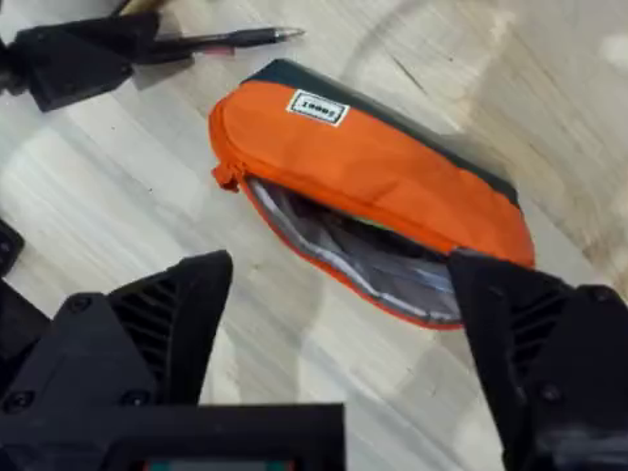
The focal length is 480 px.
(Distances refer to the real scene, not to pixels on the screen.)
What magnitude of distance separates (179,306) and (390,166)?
0.181 metres

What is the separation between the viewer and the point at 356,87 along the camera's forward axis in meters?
0.340

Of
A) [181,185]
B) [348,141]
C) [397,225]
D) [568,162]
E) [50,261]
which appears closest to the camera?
[397,225]

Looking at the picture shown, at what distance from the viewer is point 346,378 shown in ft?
1.510

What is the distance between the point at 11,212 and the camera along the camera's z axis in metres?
0.482

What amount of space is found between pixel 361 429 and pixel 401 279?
0.234 metres

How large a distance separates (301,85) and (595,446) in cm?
27.8

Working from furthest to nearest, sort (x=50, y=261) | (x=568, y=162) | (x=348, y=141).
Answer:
(x=50, y=261)
(x=568, y=162)
(x=348, y=141)

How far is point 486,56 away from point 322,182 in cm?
14.2

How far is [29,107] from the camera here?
424mm

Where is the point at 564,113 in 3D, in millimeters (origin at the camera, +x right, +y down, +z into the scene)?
(167, -82, 310)

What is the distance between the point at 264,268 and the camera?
431 mm

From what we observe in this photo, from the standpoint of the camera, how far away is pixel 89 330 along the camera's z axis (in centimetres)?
13.1

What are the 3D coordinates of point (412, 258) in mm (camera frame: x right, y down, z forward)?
(69, 16, 333)

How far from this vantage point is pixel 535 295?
0.142 meters

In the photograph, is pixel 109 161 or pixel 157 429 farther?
pixel 109 161

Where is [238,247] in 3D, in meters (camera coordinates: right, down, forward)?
(-0.066, 0.011, 0.428)

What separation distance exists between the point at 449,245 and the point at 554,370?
0.556ft

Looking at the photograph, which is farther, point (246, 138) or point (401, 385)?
point (401, 385)

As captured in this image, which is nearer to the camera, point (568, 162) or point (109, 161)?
point (568, 162)

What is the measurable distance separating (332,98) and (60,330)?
0.239m

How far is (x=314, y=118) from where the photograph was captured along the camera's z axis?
1.003ft

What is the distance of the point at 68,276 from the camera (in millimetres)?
498
